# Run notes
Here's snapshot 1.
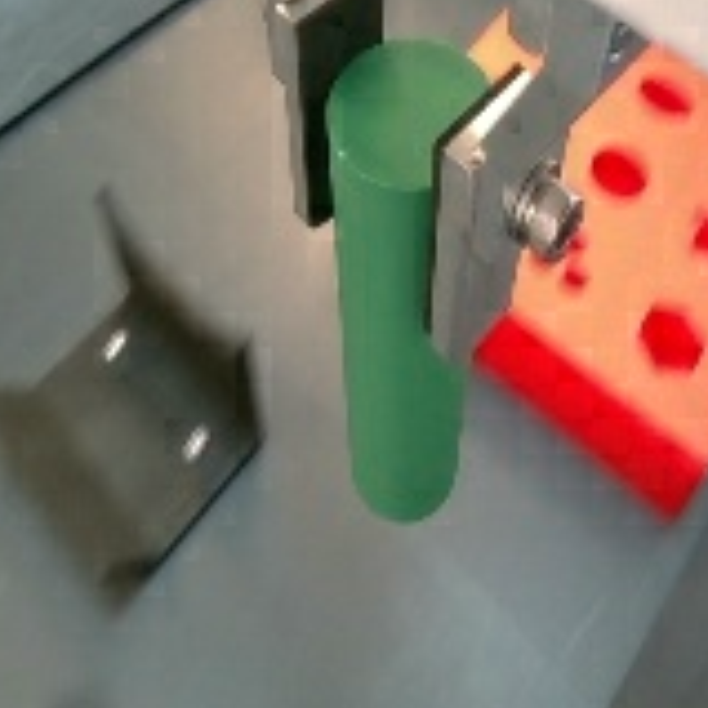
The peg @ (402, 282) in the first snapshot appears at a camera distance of 138 millimeters.
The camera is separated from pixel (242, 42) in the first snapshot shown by 566 millimeters.
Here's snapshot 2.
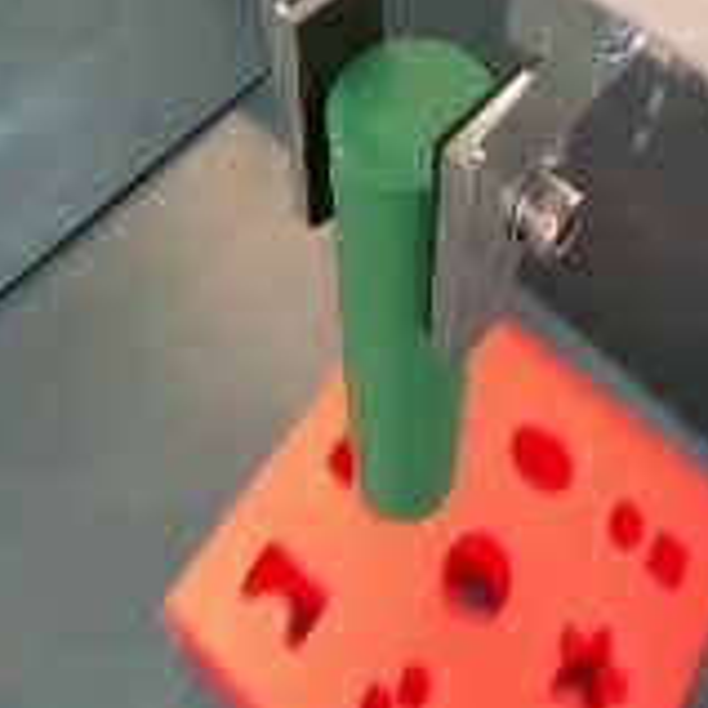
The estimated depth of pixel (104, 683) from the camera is 390 millimeters.
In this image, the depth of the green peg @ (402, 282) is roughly 137 millimeters.
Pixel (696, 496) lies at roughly 383 millimeters from the camera.
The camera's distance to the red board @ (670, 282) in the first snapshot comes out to 388 millimeters.
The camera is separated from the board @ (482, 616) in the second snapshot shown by 354 millimeters.
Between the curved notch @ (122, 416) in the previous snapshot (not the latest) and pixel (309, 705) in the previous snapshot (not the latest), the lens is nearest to pixel (309, 705) in the previous snapshot (not the latest).
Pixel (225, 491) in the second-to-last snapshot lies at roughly 389 millimeters from the camera.
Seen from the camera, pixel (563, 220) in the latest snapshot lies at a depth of 108 millimeters.
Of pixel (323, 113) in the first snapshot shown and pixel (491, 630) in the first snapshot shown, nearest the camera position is pixel (323, 113) in the first snapshot shown.
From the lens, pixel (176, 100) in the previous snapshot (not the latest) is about 535 millimeters away.
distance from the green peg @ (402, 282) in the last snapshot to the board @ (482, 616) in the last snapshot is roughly 251 millimeters
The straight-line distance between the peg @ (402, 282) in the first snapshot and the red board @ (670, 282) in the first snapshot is 302 millimeters.
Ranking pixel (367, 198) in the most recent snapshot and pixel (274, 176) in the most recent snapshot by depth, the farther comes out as pixel (274, 176) in the most recent snapshot.
